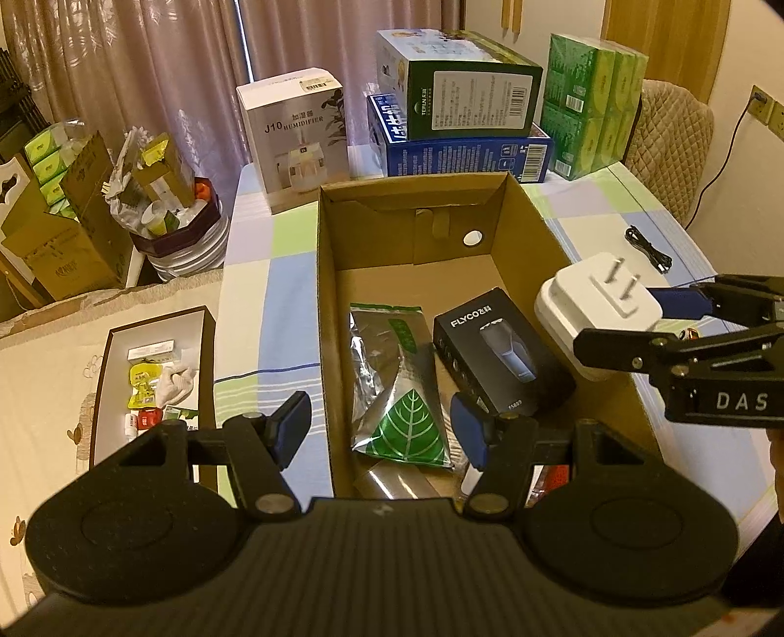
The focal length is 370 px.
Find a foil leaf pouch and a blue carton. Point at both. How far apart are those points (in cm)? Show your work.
Foil leaf pouch: pixel (398, 419), depth ≈ 28.6 cm
Blue carton: pixel (521, 156), depth ≈ 52.7 cm
Gap in the image plane ≈ 39.9 cm
Depth gap = 52.7 - 28.6 = 24.1 cm
Total distance = sqrt(gap in the image plane^2 + depth gap^2) = sqrt(39.9^2 + 24.1^2) = 46.6 cm
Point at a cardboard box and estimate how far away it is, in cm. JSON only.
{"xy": [453, 83], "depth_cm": 42.0}
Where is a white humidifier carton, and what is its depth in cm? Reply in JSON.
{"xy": [292, 113], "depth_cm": 42.4}
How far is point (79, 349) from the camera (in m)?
0.715
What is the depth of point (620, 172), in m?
0.619
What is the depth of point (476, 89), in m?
0.431
